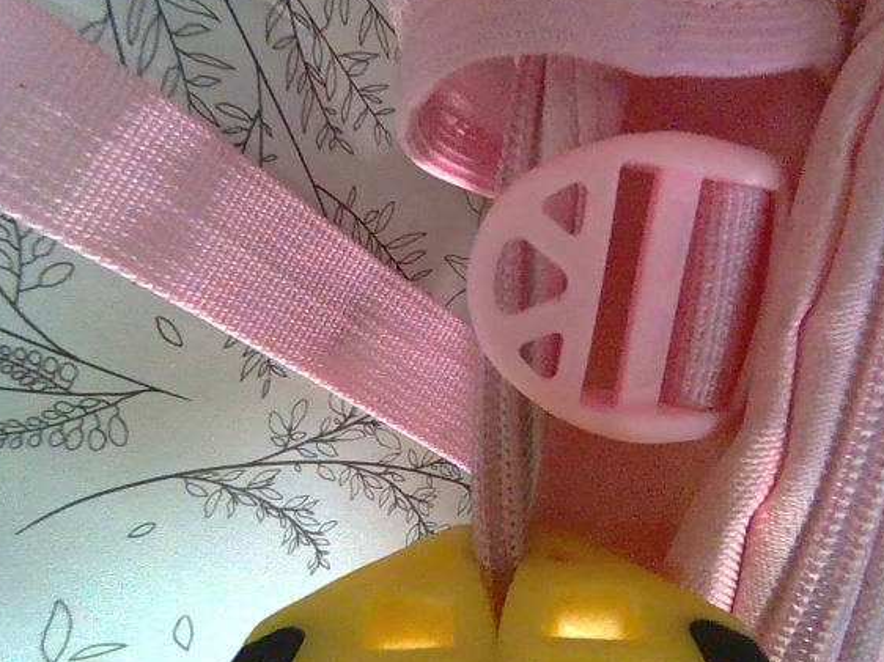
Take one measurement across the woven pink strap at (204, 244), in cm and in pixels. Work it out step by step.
Actual span ≈ 2.5 cm
Endpoints: (167, 297), (257, 171)
Span in pixels = √((257 - 167)² + (297 - 171)²) = 155 px
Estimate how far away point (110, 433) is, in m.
0.096
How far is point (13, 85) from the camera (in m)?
0.081
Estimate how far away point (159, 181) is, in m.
0.091
